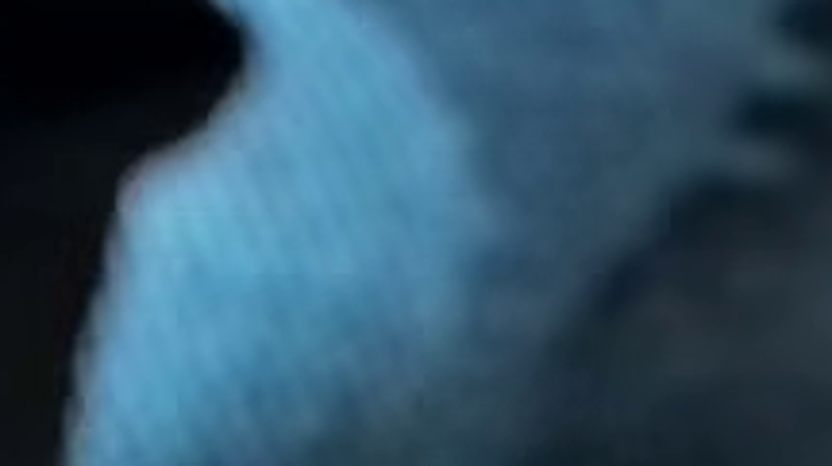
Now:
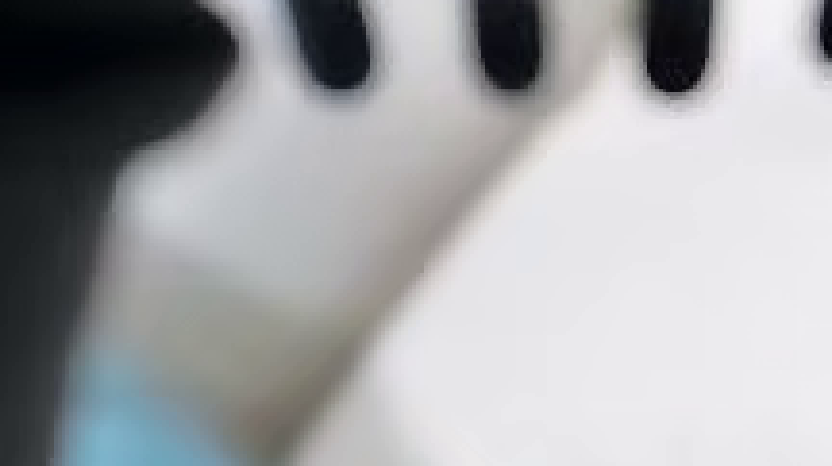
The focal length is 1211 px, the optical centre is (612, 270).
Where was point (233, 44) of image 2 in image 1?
on the gripper
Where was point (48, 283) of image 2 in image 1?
on the gripper
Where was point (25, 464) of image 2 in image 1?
on the gripper
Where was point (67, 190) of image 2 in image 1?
on the gripper
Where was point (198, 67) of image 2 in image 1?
on the gripper
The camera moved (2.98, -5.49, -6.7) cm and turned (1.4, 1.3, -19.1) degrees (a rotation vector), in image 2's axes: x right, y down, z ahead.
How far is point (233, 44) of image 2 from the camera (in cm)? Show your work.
Same point in image 1: it moves with the camera, so can't triangulate
Depth by eye ≈ 6.3 cm
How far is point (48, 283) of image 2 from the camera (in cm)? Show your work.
Same point in image 1: it moves with the camera, so can't triangulate
Depth by eye ≈ 6.1 cm
